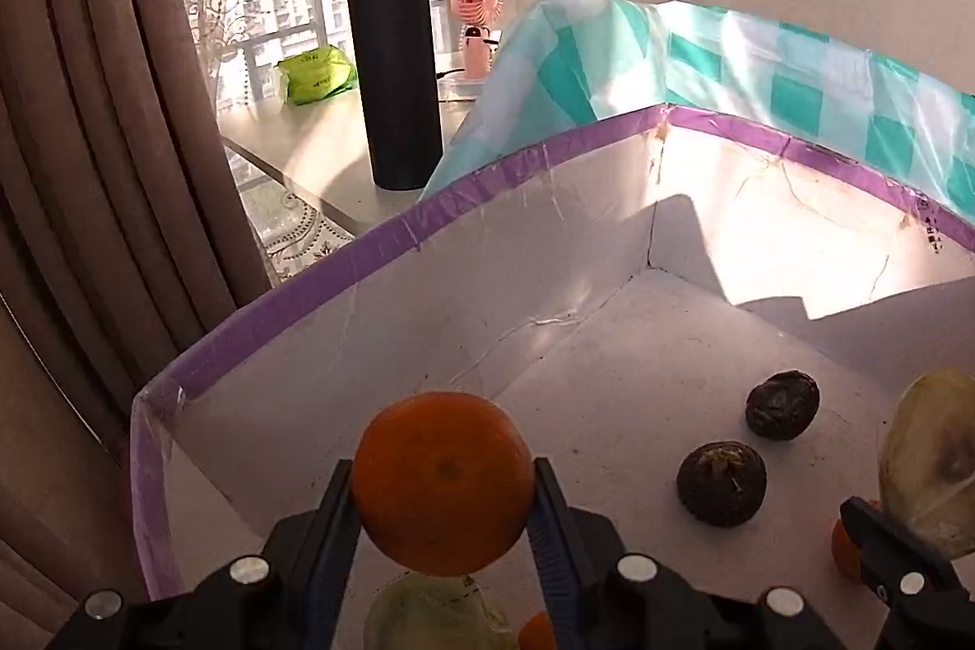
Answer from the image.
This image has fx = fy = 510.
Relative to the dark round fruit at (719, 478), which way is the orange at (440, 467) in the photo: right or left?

left

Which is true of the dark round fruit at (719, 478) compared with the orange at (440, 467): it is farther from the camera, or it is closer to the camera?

farther

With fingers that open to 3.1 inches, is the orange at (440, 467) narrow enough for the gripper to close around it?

Yes

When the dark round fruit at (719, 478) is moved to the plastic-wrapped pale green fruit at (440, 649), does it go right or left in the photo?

left

